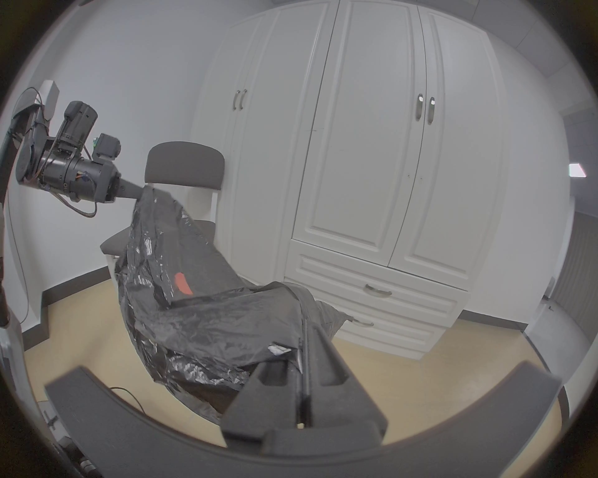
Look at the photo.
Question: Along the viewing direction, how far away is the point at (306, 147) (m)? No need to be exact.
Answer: 0.57m

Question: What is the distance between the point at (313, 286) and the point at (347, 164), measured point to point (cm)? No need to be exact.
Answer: 51cm

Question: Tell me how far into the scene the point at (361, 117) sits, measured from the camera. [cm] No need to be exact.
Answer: 47cm

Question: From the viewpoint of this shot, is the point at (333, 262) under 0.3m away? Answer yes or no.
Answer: no

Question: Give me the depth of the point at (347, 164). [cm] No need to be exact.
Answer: 53cm

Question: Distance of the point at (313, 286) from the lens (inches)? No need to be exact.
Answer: 27in

